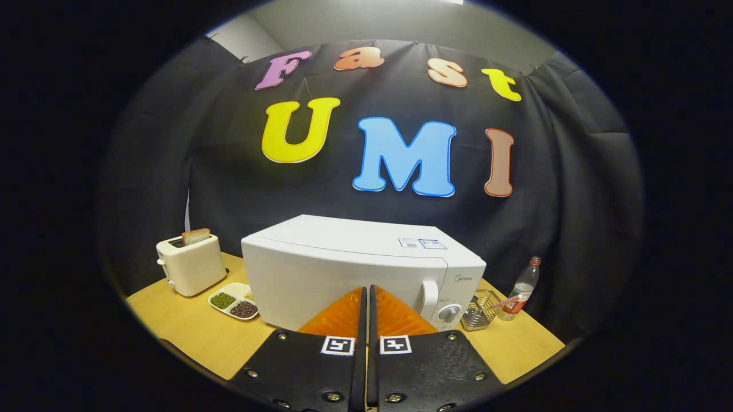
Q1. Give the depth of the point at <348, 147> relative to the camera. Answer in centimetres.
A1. 61.0 centimetres.

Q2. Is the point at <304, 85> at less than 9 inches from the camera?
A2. No.

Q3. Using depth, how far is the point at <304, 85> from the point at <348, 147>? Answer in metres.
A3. 0.426 metres.

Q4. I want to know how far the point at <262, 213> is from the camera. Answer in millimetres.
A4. 631 millimetres.

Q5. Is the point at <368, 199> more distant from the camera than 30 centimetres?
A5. Yes.

